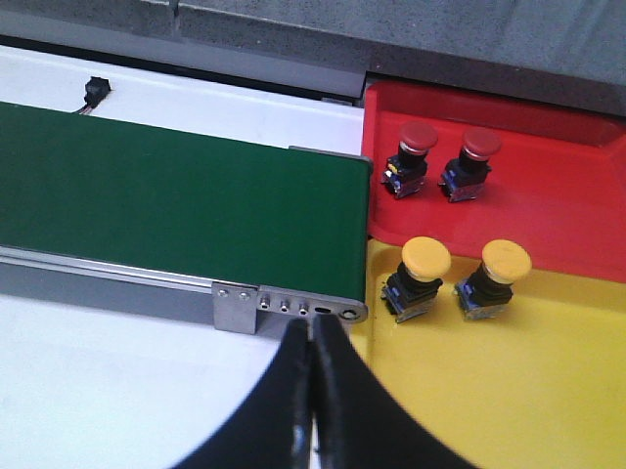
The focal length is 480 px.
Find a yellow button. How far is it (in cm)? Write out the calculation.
Pixel: (426, 259)
Endpoints: (416, 237), (436, 278)
Span in the image = √((436 − 416)² + (278 − 237)²) = 46 px
Real span ≈ 3.6 cm
Distance from the camera = focal length × real span ÷ span in the image = 480 × 3.6 ÷ 46 = 37.6 cm
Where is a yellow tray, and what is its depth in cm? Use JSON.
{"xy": [520, 388], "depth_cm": 38.3}
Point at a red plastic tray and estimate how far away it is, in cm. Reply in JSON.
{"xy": [553, 197], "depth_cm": 52.8}
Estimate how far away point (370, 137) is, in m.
0.518
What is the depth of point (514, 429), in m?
0.361
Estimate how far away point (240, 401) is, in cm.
36.0
